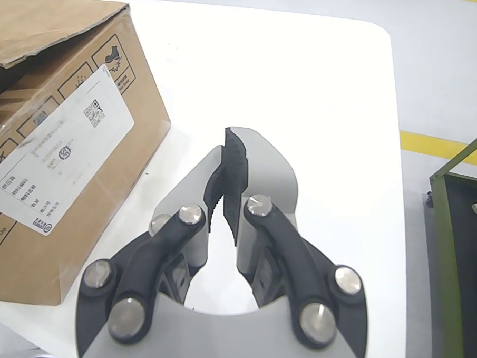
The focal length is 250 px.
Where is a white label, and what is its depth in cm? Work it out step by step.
Pixel: (37, 183)
Edge pixels: (8, 215), (122, 98)
Span in pixels = √((122 - 8)² + (215 - 98)²) = 163 px
Physical span ≈ 12.5 cm
Distance = focal length × physical span / span in pixels = 250 × 12.5 / 163 = 19.2 cm
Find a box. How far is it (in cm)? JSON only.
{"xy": [32, 109], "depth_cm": 16.3}
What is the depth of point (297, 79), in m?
0.38
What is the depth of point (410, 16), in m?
1.54
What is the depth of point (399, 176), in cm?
28.2
